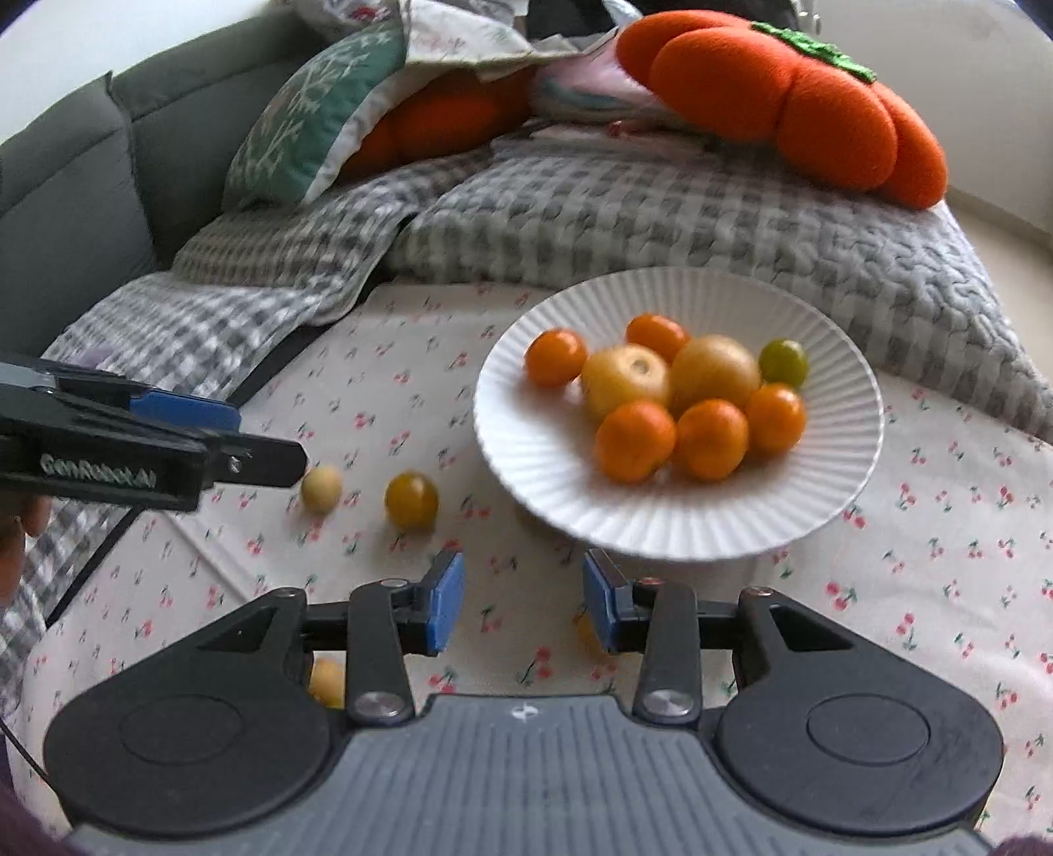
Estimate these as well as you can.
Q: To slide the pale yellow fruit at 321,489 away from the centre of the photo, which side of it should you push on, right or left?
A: right
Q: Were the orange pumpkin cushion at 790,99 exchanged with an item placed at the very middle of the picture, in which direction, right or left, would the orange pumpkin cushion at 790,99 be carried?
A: left
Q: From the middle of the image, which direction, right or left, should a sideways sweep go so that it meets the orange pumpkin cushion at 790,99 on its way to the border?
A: right
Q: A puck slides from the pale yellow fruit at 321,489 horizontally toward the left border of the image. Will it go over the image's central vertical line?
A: no
